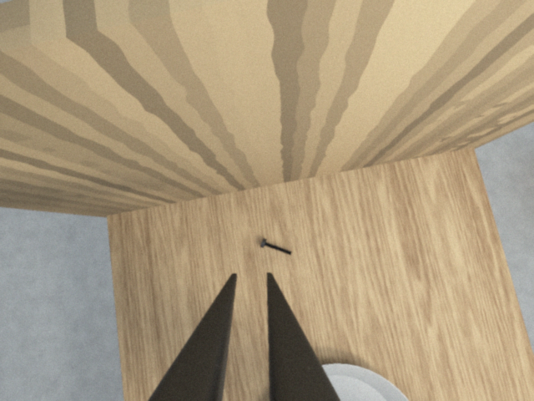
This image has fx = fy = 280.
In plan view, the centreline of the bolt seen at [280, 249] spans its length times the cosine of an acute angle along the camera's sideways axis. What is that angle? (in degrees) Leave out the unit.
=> 20
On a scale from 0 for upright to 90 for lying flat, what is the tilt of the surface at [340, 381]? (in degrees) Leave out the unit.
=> 90
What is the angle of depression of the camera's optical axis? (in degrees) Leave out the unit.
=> 82
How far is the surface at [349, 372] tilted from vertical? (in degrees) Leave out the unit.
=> 47
